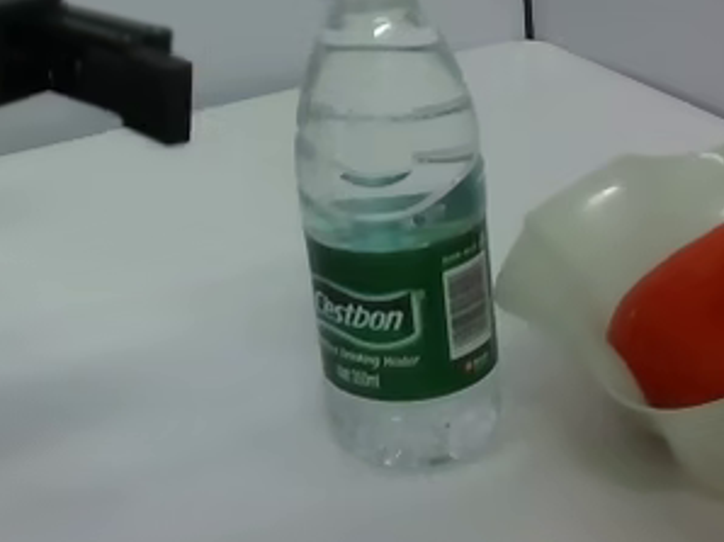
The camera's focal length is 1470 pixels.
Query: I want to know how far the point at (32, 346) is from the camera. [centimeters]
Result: around 60.6 cm
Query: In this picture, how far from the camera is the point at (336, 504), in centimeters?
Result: around 48.4 cm
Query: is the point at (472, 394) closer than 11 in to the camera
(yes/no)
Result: no
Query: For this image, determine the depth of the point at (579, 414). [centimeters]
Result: around 52.1 cm
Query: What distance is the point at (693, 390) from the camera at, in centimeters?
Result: around 46.8 cm
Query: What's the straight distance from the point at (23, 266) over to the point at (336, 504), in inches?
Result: around 10.3 in
